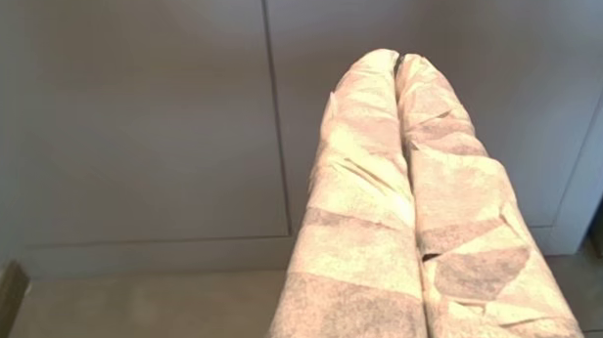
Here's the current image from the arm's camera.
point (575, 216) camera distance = 111.3 cm
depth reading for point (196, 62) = 82.6 cm
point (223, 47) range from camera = 80.7 cm
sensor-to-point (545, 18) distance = 78.3 cm
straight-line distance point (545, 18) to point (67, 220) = 78.8 cm
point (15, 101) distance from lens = 86.4 cm
